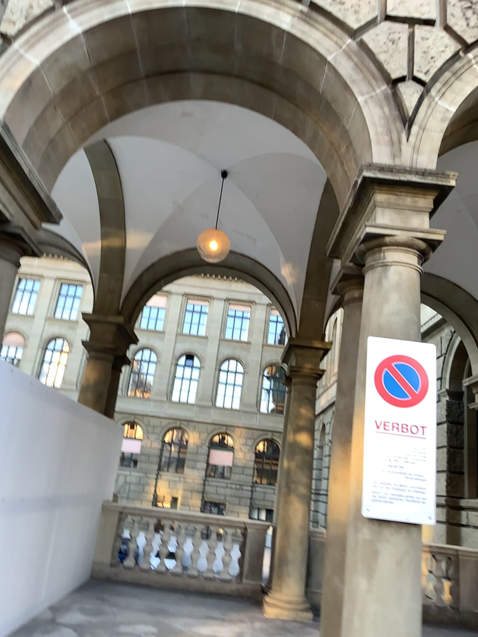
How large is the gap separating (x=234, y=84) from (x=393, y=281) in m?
2.52

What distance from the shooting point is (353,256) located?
12.7 ft

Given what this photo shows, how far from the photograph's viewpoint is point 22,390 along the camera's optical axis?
169 inches

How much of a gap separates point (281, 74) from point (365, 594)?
3.80 m

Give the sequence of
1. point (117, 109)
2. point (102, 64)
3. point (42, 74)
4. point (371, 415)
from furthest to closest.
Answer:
point (117, 109), point (102, 64), point (42, 74), point (371, 415)

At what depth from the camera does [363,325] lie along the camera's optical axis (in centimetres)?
353

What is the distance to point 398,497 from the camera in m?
2.89

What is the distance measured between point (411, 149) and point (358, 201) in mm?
493

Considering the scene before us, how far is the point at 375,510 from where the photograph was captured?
113 inches

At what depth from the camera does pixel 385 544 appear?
278cm

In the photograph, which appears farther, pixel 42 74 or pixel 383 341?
pixel 42 74

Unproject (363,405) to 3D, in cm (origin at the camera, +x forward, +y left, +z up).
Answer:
(309, -73, -55)

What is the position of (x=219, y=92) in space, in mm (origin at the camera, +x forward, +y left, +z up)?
(4840, 174, 2009)

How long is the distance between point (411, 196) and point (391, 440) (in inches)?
62.2

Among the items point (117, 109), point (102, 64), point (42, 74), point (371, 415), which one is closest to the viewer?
point (371, 415)

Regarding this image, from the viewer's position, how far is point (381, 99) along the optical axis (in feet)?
12.1

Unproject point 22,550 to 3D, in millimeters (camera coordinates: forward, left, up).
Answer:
(4398, 1791, -1979)

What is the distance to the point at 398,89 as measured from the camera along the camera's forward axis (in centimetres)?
370

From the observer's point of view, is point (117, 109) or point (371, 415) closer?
point (371, 415)

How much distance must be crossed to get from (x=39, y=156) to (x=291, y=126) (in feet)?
7.22

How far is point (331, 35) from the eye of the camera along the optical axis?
3.83 m

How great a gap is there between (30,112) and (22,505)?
10.3ft

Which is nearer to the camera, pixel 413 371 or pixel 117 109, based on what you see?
pixel 413 371
